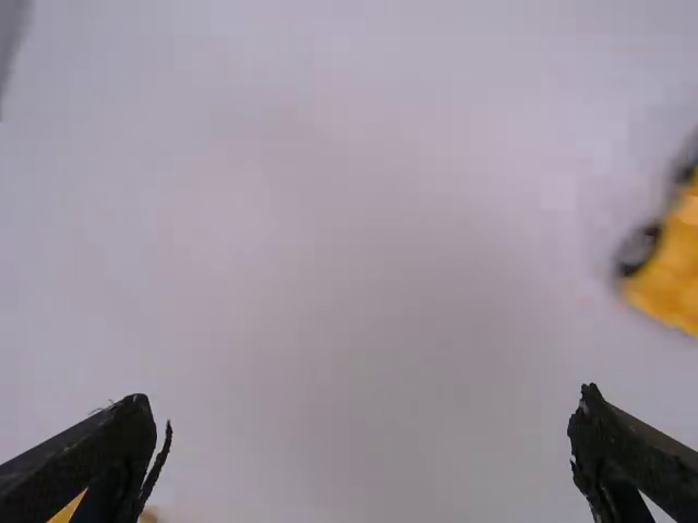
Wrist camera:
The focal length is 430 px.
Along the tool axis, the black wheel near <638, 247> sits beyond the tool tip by 12.2 centimeters.
